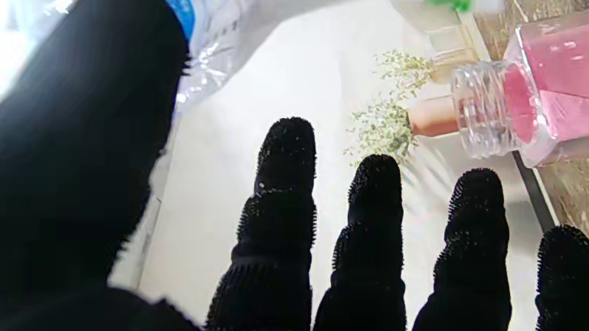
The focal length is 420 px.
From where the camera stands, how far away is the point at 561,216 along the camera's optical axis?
0.457 m

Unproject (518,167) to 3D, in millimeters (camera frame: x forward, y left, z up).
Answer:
(597, -333, -3)

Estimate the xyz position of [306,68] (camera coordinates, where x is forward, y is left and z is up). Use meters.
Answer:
(0.863, -0.027, 0.203)

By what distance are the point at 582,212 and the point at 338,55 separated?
57.2 cm

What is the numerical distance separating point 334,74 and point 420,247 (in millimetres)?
389

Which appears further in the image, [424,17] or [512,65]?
[424,17]

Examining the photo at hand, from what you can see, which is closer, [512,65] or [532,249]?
[512,65]

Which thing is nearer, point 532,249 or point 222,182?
point 532,249

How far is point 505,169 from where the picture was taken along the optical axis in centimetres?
62.8

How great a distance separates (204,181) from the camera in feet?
2.589

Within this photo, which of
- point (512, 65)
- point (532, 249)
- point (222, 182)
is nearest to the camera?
point (512, 65)

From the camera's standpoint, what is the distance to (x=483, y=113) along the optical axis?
0.584 ft

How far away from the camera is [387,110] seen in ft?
2.484

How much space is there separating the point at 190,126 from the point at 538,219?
648mm

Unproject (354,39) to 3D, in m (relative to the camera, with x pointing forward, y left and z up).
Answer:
(0.864, -0.128, 0.268)

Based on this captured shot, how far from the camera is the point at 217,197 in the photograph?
763 millimetres

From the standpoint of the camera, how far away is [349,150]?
742 millimetres

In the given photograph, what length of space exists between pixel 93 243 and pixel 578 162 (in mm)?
430

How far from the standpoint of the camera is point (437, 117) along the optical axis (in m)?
0.715

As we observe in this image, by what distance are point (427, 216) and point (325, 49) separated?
0.424m

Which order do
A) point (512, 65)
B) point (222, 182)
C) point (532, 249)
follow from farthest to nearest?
1. point (222, 182)
2. point (532, 249)
3. point (512, 65)

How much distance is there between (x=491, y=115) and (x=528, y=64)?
0.026 meters

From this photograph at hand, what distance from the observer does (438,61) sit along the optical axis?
77.3 centimetres
